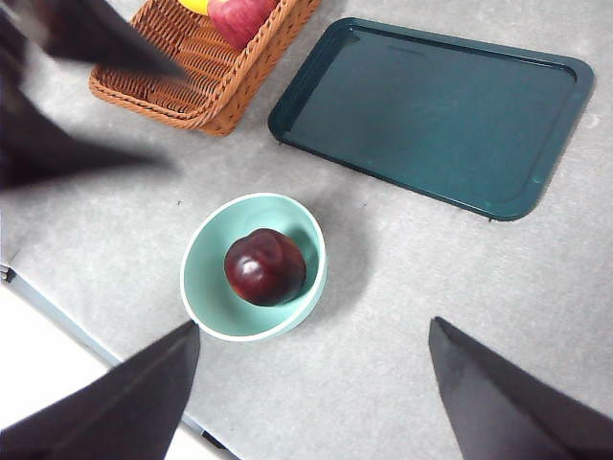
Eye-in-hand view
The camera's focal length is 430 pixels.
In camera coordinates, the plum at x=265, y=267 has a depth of 30.6 cm.
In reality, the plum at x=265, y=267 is 6.0 cm wide.
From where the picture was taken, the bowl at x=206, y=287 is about 33.9 cm away.
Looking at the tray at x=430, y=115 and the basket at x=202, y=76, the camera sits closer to the tray.
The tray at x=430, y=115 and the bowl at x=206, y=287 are 25.0 cm apart.
